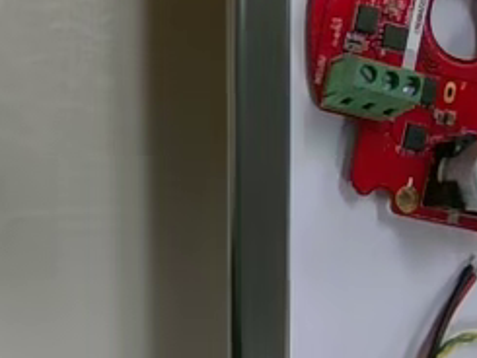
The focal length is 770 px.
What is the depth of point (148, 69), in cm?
15.3
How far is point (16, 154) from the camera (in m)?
0.146
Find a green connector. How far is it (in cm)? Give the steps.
Position in the image: (361, 88)
Endpoints: (328, 78), (420, 104)
Size in the image = √((420 - 328)² + (104 - 78)²) = 96 px
Physical size ≈ 2.2 cm
Depth = focal length × physical size / size in the image = 770 × 2.2 / 96 = 17.6 cm
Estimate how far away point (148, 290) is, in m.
0.160
